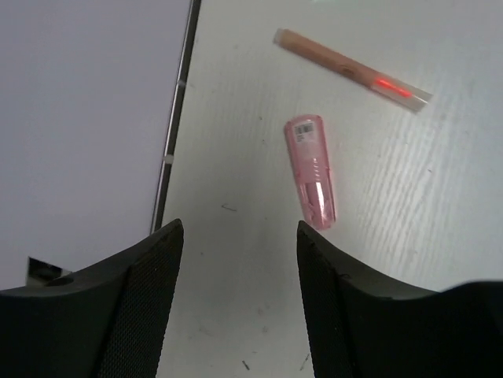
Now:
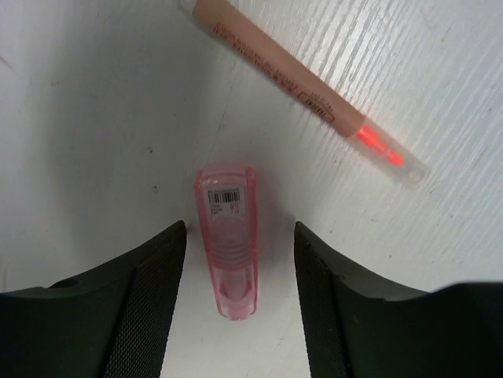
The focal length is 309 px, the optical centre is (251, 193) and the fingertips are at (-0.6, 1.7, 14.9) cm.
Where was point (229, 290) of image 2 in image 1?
[313, 199]
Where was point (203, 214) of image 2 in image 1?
[293, 144]
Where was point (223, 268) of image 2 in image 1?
[307, 181]
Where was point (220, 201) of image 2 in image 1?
[302, 132]
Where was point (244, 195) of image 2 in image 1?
[316, 127]
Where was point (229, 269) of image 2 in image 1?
[312, 181]
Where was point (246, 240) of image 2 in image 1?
[321, 159]
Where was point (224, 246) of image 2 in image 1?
[307, 164]
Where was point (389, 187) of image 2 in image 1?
[409, 115]
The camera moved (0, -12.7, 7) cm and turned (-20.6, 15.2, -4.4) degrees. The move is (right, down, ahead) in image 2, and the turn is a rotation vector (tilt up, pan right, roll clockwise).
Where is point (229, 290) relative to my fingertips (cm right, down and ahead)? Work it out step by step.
In image 1: (313, 199)
Lens distortion: small
Without the rotation = (313, 199) rotated by (20.6, -15.2, 4.4) degrees = (234, 86)
Disparity in y = 86 - 290 = -204 px
Pixels from centre = 86 - 193 = -107 px
Depth = (focal length * move down - pixels from centre * move ahead) / disparity = (309 * (-12.7) - (-107) * 7) / (-204) = (-3924.3 - (-749)) / (-204) = -3175.3 / (-204) = 15.6 cm
Right of the camera = (x - centre x) * depth / focal length = (229 - 251) * 15.6 / 309 = -1.1 cm
Down from the camera = (y - centre y) * depth / focal length = (290 - 193) * 15.6 / 309 = 4.9 cm
From the fingertips = (right, down, depth) - fingertips = (-1.1, 4.9, 15.6) - (-0.6, 1.7, 14.9) = (-0.5, 3.2, 0.7) cm
Would the fingertips close on that exact spot? no
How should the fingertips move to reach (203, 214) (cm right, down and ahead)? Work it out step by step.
In image 1: (293, 144)
Lens distortion: small
Without the rotation = (293, 144) rotated by (20.6, -15.2, 4.4) degrees = (219, 18)
Disparity in y = 18 - 214 = -196 px
Pixels from centre = 18 - 193 = -175 px
Depth = (focal length * move down - pixels from centre * move ahead) / disparity = (309 * (-12.7) - (-175) * 7) / (-196) = (-3924.3 - (-1225)) / (-196) = -2699.3 / (-196) = 13.8 cm
Right of the camera = (x - centre x) * depth / focal length = (203 - 251) * 13.8 / 309 = -2.1 cm
Down from the camera = (y - centre y) * depth / focal length = (214 - 193) * 13.8 / 309 = 0.9 cm
From the fingertips = (right, down, depth) - fingertips = (-2.1, 0.9, 13.8) - (-0.6, 1.7, 14.9) = (-1.5, -0.8, -1.1) cm
Would the fingertips close on that exact spot? maybe
